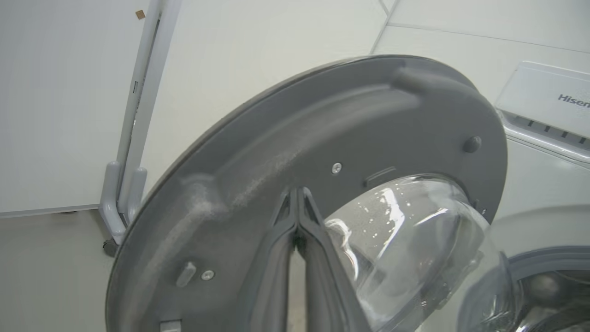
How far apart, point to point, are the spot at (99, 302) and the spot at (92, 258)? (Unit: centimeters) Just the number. 12.8
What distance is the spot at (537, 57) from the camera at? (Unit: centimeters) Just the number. 69.2
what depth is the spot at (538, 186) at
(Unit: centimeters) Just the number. 31.0
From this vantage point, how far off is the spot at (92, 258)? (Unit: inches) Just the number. 22.4
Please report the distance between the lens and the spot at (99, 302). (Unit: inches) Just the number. 19.5
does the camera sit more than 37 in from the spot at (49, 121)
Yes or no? No
